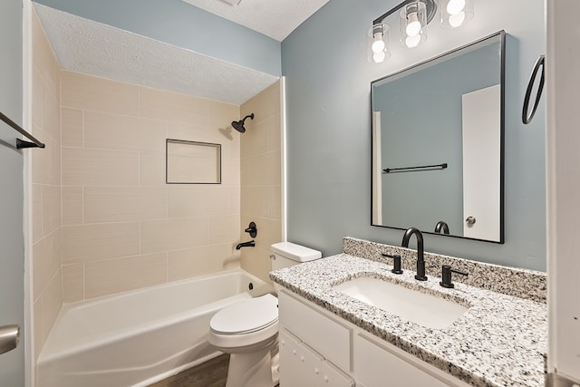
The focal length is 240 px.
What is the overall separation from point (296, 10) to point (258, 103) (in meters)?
0.83

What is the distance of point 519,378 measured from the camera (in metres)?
0.50

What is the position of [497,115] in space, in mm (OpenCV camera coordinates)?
(804, -301, 941)

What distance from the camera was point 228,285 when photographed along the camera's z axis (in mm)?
2484

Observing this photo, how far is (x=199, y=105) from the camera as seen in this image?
7.79 feet

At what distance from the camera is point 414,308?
3.34ft

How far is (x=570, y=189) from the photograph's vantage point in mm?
332

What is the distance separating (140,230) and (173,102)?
1.19 metres

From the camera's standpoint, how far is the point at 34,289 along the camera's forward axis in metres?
1.20

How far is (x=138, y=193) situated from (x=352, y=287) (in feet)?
6.31

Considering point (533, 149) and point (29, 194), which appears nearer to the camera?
point (533, 149)

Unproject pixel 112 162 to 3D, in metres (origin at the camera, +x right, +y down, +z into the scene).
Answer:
(-1.46, -0.25, 2.00)

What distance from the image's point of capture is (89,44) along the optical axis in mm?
1528

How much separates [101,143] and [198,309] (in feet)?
4.98

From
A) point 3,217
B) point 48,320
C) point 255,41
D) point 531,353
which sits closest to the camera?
point 531,353

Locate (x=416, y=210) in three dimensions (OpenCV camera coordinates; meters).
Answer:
(0.63, 0.09, 1.21)

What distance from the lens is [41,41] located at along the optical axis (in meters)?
1.34

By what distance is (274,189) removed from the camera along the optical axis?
2.14 m

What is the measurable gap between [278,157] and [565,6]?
1812 millimetres

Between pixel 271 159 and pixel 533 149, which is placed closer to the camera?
pixel 533 149

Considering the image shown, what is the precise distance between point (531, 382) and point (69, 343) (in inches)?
81.5

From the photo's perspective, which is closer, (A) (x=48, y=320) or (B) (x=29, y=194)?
(B) (x=29, y=194)

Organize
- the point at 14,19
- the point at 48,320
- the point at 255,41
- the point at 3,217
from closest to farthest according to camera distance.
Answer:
the point at 3,217, the point at 14,19, the point at 48,320, the point at 255,41
